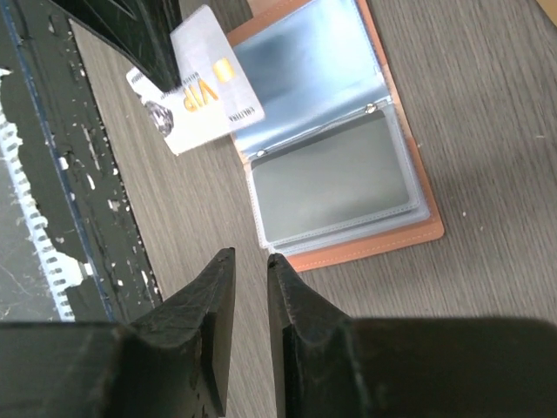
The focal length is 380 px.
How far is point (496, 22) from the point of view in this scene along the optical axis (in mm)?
191

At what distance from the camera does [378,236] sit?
8.78 inches

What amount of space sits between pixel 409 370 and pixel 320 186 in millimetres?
186

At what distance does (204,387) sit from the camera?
7.0 centimetres

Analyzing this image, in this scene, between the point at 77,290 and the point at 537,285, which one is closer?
the point at 537,285

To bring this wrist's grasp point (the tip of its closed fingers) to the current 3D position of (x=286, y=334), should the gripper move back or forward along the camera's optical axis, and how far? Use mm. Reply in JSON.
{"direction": "back", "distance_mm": 77}

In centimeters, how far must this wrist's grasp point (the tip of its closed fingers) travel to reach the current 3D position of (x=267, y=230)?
8.0

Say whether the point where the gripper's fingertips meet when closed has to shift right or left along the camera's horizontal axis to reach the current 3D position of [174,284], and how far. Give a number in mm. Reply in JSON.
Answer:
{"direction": "left", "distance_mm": 71}

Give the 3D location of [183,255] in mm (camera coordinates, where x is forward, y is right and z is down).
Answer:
(285, -73, 36)

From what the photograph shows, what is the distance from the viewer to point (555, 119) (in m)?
0.189

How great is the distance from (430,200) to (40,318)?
367 mm

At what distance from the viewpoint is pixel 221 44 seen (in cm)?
16.6

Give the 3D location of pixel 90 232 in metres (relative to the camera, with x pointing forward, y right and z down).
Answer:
(0.316, -0.162, 0.021)

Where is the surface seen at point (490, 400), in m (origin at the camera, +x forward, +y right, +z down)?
(0.031, 0.017, 0.015)

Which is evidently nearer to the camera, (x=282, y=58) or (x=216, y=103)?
(x=216, y=103)

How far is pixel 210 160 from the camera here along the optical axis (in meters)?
0.262

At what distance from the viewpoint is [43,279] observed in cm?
34.4

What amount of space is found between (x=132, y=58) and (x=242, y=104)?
2.53 inches

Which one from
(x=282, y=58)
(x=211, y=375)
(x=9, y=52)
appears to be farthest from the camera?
(x=9, y=52)

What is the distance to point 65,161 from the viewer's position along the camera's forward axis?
311 mm

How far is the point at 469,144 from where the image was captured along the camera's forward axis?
204 mm

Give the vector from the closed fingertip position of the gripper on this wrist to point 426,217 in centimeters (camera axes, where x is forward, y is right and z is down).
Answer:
(5.8, 9.0, -1.5)

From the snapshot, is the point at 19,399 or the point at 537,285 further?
the point at 537,285

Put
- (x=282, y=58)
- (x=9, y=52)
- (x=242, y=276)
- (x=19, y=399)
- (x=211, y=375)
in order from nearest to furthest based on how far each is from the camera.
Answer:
(x=19, y=399) → (x=211, y=375) → (x=282, y=58) → (x=242, y=276) → (x=9, y=52)

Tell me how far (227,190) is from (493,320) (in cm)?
23.3

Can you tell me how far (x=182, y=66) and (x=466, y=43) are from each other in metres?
0.145

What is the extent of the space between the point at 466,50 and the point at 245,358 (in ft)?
0.793
